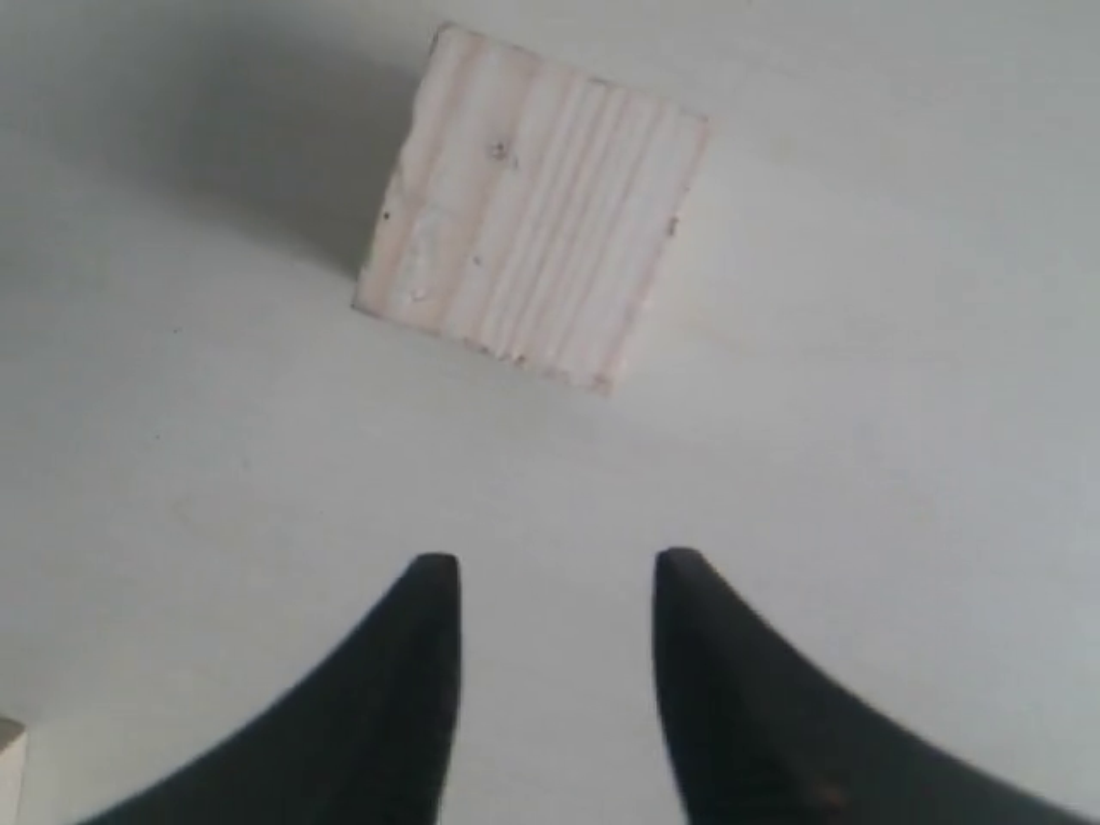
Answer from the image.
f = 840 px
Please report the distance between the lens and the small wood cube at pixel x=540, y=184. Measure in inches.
5.6 inches

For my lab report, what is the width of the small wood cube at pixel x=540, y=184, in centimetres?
4.6 centimetres

